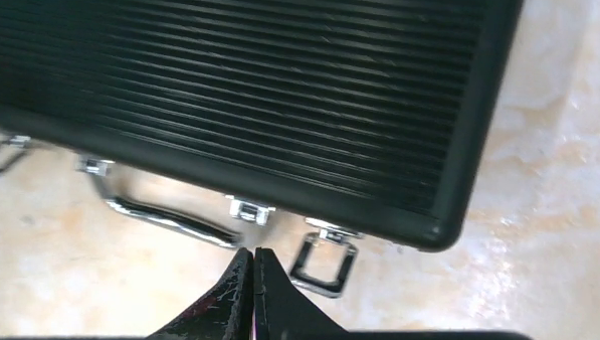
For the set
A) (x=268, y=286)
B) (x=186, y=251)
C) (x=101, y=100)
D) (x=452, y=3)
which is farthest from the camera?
(x=186, y=251)

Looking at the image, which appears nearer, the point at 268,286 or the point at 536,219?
the point at 268,286

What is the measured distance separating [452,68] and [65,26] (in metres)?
0.193

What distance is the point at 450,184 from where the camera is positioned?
18.2 centimetres

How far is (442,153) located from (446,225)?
0.030 metres

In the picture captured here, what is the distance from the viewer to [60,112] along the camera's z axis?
220mm

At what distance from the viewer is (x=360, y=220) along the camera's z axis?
187 millimetres

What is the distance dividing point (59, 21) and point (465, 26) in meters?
0.199

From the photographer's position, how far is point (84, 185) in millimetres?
288

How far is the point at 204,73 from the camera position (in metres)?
0.204

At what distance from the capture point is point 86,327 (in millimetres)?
281

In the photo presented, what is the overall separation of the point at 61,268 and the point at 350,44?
24.4cm

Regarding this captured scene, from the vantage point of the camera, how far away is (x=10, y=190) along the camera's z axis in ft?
0.989

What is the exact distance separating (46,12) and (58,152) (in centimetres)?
10.4

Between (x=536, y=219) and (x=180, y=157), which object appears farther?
(x=536, y=219)

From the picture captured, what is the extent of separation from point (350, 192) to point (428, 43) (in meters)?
0.069

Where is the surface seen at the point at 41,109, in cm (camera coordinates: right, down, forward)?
(-13.8, -3.3, 22.3)

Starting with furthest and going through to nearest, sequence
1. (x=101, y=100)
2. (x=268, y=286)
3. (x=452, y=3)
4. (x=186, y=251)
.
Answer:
(x=186, y=251), (x=101, y=100), (x=452, y=3), (x=268, y=286)

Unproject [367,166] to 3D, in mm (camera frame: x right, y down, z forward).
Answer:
(28, -1, 187)

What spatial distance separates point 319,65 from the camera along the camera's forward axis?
19.3 cm

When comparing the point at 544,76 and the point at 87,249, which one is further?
the point at 87,249

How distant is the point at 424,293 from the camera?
0.237 metres

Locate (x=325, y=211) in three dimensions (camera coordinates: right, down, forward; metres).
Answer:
(0.011, 0.018, 0.190)
